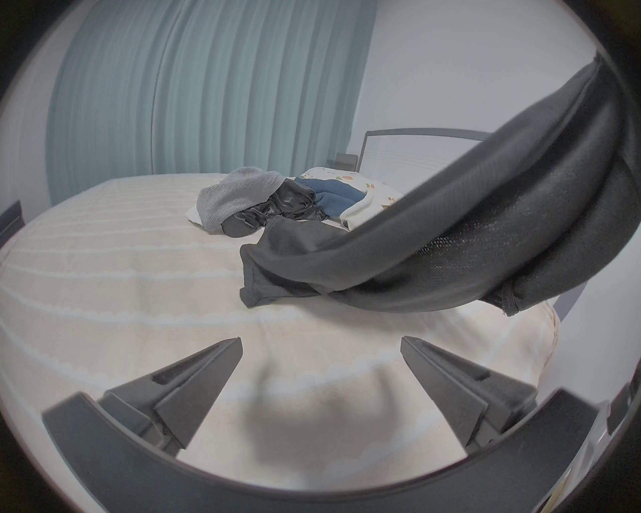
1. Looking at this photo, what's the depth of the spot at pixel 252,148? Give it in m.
About 1.220 metres.
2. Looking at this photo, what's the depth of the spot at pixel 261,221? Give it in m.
About 0.358 metres.
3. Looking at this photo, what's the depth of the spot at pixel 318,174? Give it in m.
About 0.961 metres.
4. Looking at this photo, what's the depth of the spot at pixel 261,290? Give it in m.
About 0.197 metres.
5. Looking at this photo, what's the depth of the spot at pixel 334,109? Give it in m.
About 1.260 metres.
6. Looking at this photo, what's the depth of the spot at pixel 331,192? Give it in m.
About 0.443 metres.
